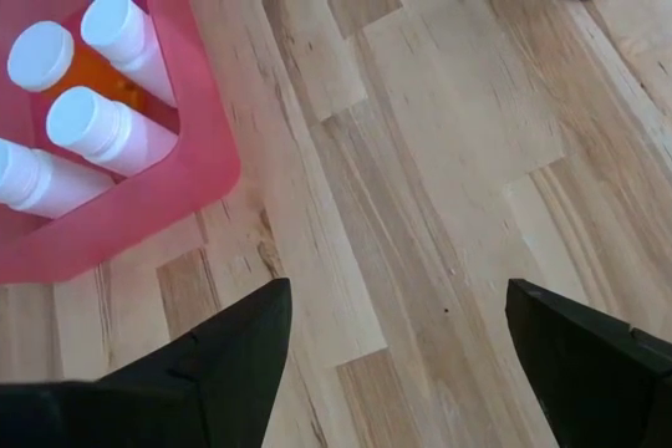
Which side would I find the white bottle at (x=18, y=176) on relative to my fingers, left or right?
Left.
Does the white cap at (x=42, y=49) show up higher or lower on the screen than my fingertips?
Higher.
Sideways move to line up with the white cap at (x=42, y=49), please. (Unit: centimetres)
Left: 21.0 centimetres.
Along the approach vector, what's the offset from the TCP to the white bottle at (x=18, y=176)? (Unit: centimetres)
12.8 centimetres.
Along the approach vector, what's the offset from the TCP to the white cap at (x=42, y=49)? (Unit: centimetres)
17.1 centimetres.
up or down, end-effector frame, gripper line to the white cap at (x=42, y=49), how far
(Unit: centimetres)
Up: 7.1 centimetres.
